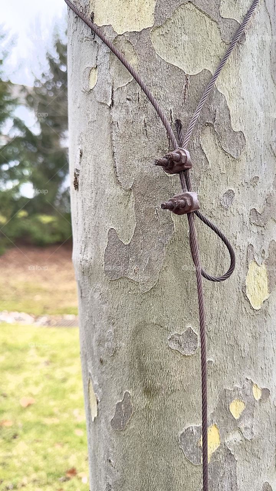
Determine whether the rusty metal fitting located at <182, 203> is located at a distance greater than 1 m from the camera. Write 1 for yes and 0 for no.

0

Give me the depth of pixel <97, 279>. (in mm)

557 mm

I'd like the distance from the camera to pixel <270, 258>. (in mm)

553 mm

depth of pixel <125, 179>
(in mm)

520 mm

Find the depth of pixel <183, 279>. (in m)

0.52 m

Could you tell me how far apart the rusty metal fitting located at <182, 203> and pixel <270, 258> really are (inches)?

6 in

